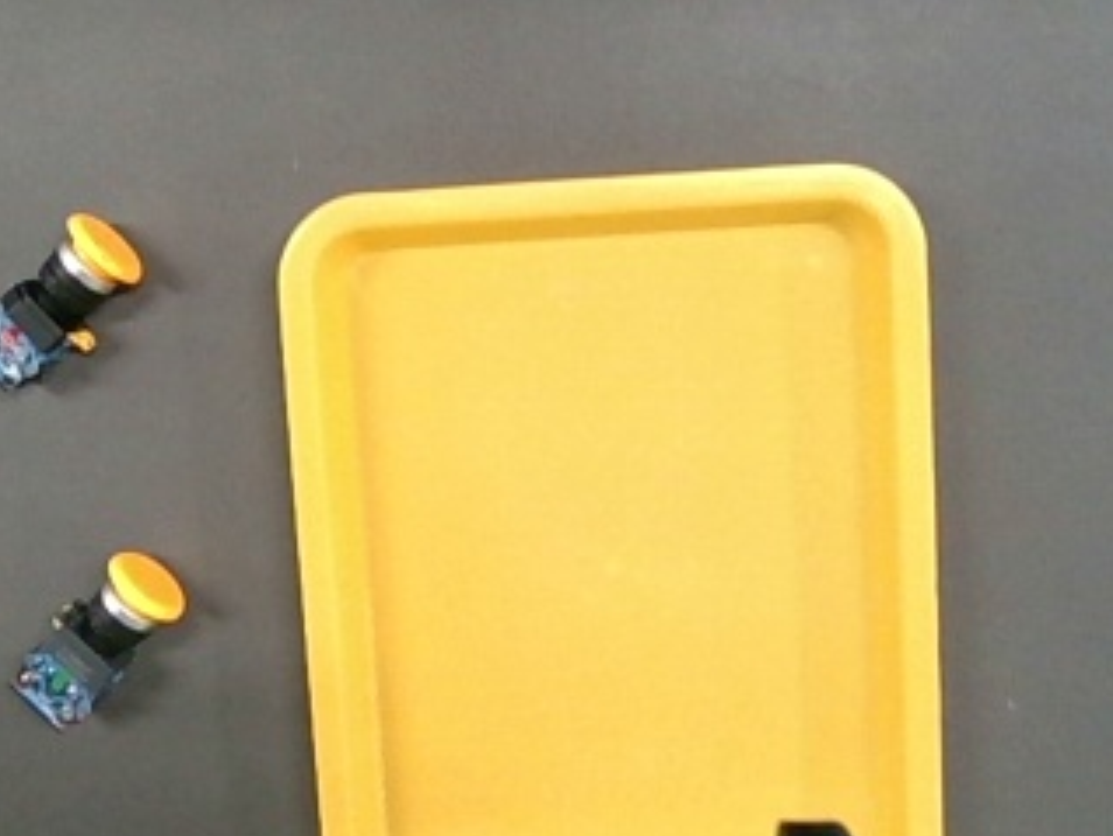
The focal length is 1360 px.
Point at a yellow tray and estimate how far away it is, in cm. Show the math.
Pixel: (614, 456)
Endpoints: (301, 587), (933, 549)
Apparent span = √((933 − 301)² + (587 − 549)²) = 633 px
Physical span ≈ 26.7 cm
Depth = focal length × physical span / apparent span = 1360 × 26.7 / 633 = 57.4 cm
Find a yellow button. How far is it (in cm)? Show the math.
Pixel: (138, 578)
Endpoints: (115, 556), (177, 618)
Apparent span = √((177 − 115)² + (618 − 556)²) = 88 px
Physical span ≈ 3.8 cm
Depth = focal length × physical span / apparent span = 1360 × 3.8 / 88 = 58.7 cm
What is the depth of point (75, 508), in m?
0.610
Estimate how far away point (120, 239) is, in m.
0.576
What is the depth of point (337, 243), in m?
0.566
